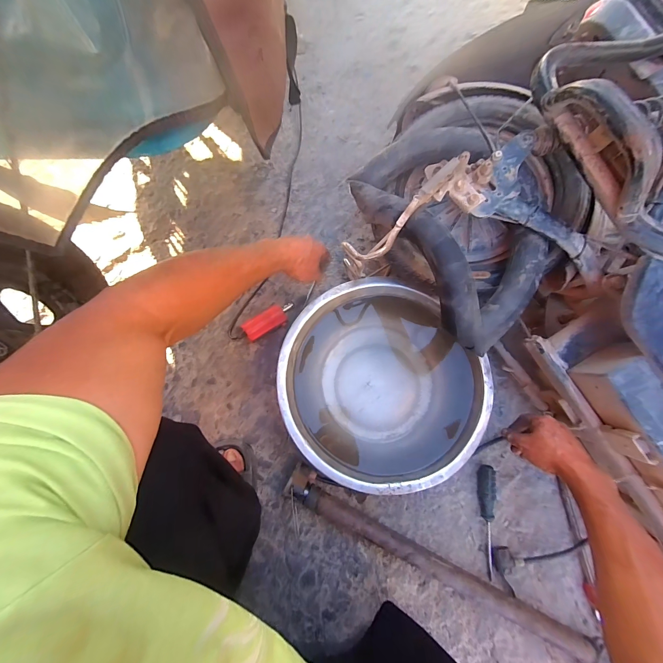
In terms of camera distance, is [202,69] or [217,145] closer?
[202,69]

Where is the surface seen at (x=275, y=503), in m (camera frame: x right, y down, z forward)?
(-0.105, 0.321, 0.569)

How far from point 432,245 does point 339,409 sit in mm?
343

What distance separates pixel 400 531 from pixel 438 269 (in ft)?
1.566

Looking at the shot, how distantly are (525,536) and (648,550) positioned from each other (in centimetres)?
30.5

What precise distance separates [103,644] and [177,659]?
0.055m

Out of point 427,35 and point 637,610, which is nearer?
point 637,610

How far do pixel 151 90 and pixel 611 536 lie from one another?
0.658 meters

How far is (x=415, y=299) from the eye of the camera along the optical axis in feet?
1.919

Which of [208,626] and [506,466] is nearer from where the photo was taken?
[208,626]

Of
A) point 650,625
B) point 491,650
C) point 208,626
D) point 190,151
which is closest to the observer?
point 208,626

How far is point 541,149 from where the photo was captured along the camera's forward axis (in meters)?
0.453

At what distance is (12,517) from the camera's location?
0.422ft

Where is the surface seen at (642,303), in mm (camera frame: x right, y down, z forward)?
(407, -37, 400)

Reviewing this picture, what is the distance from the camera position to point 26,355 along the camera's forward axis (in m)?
0.204

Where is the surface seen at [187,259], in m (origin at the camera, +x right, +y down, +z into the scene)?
(-0.147, -0.073, 0.312)

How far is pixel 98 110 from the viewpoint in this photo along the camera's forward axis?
0.306 metres

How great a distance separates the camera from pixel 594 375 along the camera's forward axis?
44.5 centimetres

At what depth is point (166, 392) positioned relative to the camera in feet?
2.018

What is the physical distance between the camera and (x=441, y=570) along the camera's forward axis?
0.519m

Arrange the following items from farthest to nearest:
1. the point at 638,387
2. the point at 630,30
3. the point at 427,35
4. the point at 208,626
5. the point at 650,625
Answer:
the point at 427,35
the point at 630,30
the point at 638,387
the point at 650,625
the point at 208,626

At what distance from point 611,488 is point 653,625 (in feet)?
0.478

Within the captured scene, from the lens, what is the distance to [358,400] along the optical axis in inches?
23.73
